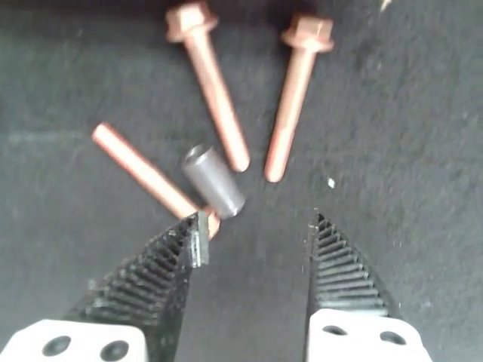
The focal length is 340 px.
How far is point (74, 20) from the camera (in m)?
0.12
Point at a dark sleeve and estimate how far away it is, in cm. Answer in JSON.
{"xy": [213, 181], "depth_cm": 15.0}
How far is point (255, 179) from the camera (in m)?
0.15
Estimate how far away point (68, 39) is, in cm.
12.7
